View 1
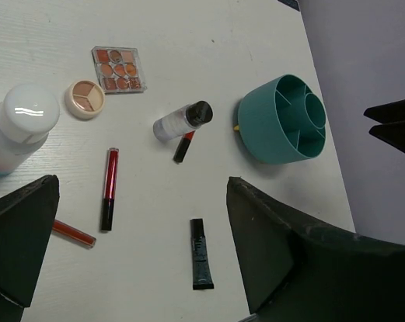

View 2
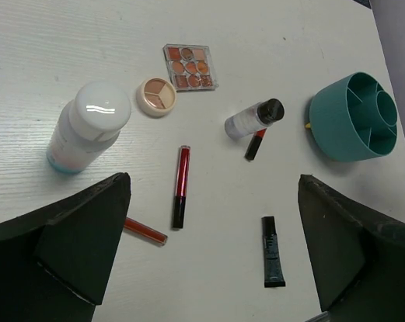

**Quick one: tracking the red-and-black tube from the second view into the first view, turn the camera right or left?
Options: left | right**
left

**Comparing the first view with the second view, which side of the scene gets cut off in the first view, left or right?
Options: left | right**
left

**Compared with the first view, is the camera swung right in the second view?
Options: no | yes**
no

